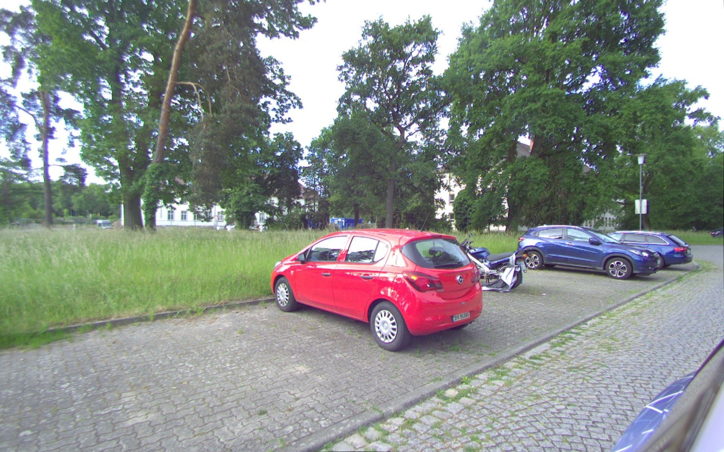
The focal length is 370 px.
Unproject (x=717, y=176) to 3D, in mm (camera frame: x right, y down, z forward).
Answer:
(57559, -7035, 59776)

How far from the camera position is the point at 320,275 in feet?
18.9

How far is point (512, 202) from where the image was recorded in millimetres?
31584

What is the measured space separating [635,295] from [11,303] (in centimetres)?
1184

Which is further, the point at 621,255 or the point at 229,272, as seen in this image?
the point at 621,255

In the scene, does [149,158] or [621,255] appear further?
[149,158]

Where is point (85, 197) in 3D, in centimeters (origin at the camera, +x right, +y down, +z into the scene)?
(-2594, -222, 3576)

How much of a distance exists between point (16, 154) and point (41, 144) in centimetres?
296

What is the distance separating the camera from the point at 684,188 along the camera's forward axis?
179 feet

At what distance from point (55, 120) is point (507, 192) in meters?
43.7

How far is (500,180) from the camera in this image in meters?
33.5

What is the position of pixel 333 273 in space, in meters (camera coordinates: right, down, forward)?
(-0.35, 0.74, 5.54)

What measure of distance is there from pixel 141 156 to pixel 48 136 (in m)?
21.3

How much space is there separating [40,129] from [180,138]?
78.1ft

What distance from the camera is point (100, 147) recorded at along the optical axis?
1052 inches

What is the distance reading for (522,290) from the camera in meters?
8.98

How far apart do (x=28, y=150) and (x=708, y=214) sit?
91990mm

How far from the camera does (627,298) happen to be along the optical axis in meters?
8.11

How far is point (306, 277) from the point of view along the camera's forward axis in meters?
6.06

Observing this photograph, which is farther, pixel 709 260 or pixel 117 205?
pixel 117 205

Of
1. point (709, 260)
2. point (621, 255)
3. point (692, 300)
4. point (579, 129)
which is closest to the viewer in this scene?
point (692, 300)

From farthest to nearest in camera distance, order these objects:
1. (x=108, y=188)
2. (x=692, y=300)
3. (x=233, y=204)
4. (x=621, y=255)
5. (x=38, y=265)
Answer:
(x=233, y=204) → (x=108, y=188) → (x=621, y=255) → (x=692, y=300) → (x=38, y=265)

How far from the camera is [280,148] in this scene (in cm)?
5440
